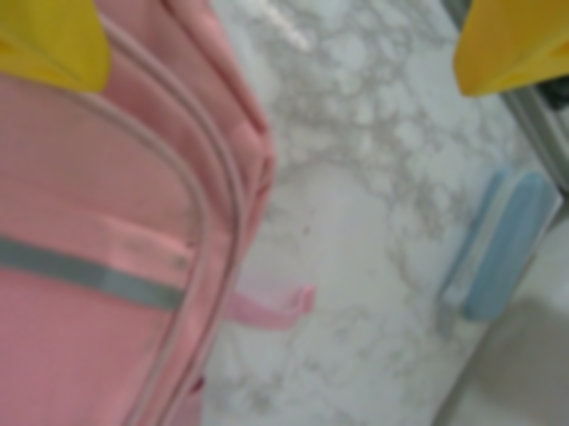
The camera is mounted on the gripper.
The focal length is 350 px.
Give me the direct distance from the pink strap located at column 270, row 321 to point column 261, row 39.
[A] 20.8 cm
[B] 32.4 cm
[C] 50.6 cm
[A]
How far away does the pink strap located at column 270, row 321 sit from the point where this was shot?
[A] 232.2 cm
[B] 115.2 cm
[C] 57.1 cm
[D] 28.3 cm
[D]
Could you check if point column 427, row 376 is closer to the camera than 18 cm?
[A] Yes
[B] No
[B]
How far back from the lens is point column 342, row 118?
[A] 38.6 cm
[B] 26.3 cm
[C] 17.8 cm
[B]
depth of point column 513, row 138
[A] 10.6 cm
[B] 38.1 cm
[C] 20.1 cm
[B]
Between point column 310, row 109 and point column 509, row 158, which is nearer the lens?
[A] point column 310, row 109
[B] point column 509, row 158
[A]
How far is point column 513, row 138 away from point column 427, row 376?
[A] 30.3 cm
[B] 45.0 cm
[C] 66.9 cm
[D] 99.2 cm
[A]
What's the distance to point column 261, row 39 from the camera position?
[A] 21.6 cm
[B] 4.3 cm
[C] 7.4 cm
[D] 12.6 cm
[A]
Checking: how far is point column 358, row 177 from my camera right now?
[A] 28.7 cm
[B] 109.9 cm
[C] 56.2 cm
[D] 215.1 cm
[A]
